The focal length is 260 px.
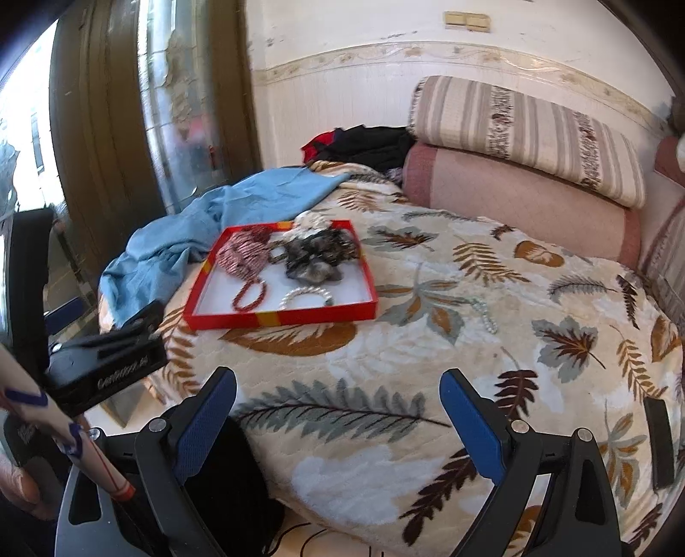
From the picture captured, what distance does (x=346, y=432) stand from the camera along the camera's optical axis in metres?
0.23

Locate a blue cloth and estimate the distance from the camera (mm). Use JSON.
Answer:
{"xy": [201, 231], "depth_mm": 481}

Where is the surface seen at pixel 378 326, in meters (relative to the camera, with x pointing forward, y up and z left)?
(0.332, -0.040, -0.051)

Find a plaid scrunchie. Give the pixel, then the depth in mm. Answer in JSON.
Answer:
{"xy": [241, 254], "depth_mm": 407}

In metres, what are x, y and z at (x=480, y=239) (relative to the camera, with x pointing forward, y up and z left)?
(0.512, 0.123, -0.316)

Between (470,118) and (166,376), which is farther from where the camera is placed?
(470,118)

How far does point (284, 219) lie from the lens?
23.39 inches

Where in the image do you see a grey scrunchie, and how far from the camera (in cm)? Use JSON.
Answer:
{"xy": [312, 261], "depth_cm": 38.5}

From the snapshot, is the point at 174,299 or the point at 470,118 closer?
the point at 174,299

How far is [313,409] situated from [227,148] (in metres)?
1.29

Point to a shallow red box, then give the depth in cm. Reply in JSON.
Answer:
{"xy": [274, 319], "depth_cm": 32.5}

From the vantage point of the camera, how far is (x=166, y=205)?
923mm

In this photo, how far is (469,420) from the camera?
8.2 cm

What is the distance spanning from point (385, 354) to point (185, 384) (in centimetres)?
26.1

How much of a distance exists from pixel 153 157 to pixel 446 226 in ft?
3.66

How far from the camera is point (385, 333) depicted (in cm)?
32.3

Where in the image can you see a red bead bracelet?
(249, 295)

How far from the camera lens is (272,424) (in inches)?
9.33

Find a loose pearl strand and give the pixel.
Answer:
[483,315]

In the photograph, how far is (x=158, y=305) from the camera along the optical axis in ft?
0.56

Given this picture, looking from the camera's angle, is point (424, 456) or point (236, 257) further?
point (236, 257)

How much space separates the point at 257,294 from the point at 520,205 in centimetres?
68.2

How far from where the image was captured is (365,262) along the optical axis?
1.317ft
